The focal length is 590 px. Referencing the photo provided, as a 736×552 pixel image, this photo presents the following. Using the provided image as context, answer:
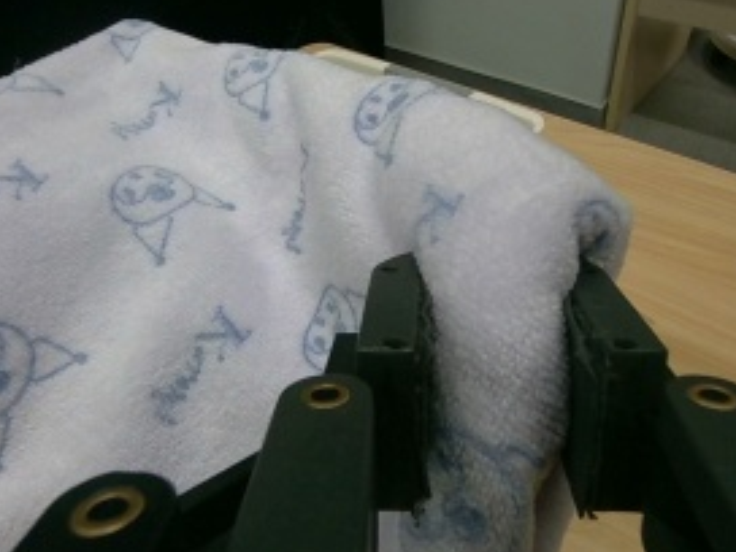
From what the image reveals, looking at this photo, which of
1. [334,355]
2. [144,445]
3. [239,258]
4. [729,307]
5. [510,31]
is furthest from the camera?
[510,31]

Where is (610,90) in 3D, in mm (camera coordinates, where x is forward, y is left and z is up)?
(1421, -613, 470)

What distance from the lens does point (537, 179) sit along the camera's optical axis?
0.090m

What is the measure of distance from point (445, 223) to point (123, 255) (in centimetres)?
8.0

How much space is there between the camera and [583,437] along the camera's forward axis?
7.7cm

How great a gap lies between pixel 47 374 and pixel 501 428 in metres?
0.091

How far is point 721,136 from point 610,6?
465 mm

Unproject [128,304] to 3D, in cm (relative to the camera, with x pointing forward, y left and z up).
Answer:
(13.2, 5.1, -0.6)

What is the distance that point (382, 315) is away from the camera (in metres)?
0.083

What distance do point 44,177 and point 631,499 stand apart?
0.454 ft

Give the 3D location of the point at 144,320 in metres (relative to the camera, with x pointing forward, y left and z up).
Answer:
(0.128, 0.046, -0.009)

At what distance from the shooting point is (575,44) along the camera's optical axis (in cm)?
139.2

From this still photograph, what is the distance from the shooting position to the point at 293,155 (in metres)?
0.145

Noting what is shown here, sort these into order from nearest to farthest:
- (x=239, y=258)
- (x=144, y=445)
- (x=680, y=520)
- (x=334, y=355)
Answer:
(x=680, y=520)
(x=334, y=355)
(x=144, y=445)
(x=239, y=258)

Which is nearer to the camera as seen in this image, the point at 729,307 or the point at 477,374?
the point at 477,374

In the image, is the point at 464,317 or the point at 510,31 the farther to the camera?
the point at 510,31

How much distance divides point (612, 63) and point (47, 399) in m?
1.518

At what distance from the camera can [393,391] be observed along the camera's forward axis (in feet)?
0.249

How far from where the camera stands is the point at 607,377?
0.229 feet

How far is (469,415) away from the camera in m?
0.084

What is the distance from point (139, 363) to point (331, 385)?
0.212 feet

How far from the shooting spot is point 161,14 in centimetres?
113.9

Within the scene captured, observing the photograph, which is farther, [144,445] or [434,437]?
[144,445]
